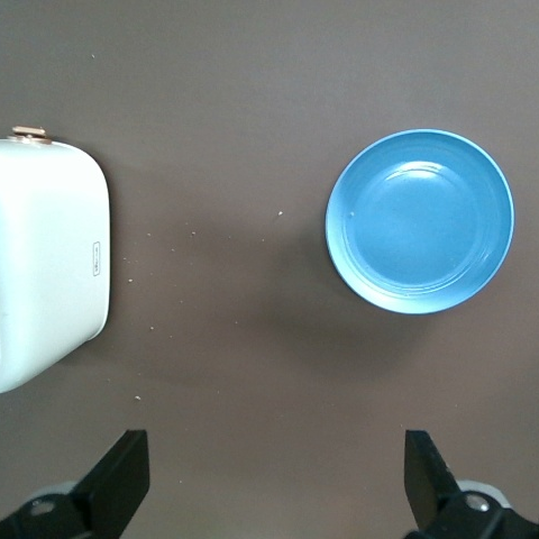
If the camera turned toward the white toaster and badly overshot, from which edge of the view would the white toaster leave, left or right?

Right.

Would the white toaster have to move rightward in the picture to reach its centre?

Yes.

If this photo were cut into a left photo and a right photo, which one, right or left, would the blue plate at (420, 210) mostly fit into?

Right.

